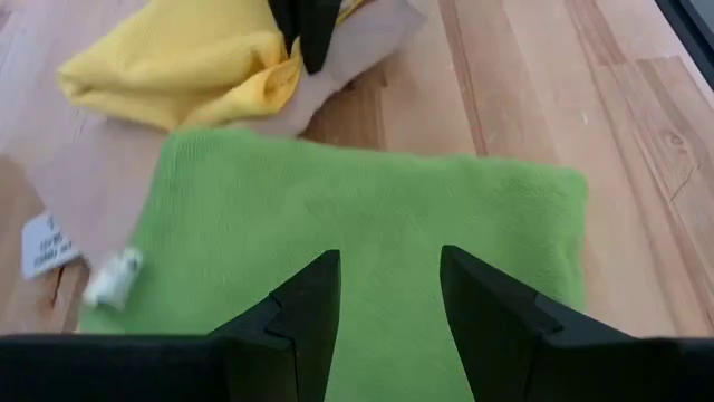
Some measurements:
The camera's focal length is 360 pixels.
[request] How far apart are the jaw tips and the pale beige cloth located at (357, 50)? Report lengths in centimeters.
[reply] 16.5
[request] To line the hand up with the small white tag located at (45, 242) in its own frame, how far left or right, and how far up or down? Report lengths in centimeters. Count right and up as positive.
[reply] [-19.7, -3.8]
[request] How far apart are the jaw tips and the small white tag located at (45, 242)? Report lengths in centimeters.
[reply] 22.2
